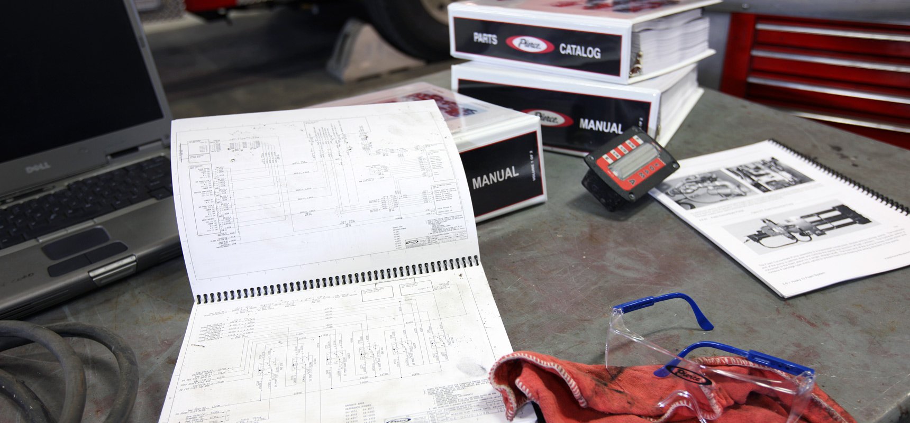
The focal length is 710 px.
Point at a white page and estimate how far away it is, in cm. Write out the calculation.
Position in the image: (316, 194)
Edge pixels: (176, 204), (466, 185)
Apparent span = sqrt((466 - 176)^2 + (204 - 185)^2) = 291 px
True span: about 27.2 cm
Depth = focal length * true span / apparent span = 710 * 27.2 / 291 = 66.4 cm
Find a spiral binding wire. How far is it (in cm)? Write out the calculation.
Position in the image: (343, 280)
Edge pixels: (196, 299), (480, 261)
Apparent span = sqrt((480 - 196)^2 + (299 - 261)^2) = 287 px
True span: about 26.7 cm
Depth = focal length * true span / apparent span = 710 * 26.7 / 287 = 66.1 cm
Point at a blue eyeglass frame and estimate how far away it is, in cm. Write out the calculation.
Position in the image: (710, 345)
Edge pixels: (617, 305), (813, 374)
Apparent span = sqrt((813 - 617)^2 + (374 - 305)^2) = 208 px
True span: about 15.6 cm
Depth = focal length * true span / apparent span = 710 * 15.6 / 208 = 53.2 cm
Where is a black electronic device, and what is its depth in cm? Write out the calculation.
Position in the image: (627, 168)
Edge pixels: (585, 187), (666, 150)
Apparent span = sqrt((666 - 585)^2 + (187 - 150)^2) = 89 px
True span: about 9.7 cm
Depth = focal length * true span / apparent span = 710 * 9.7 / 89 = 77.4 cm
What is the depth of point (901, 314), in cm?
60.2
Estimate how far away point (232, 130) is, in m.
0.690
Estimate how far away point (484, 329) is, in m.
0.603
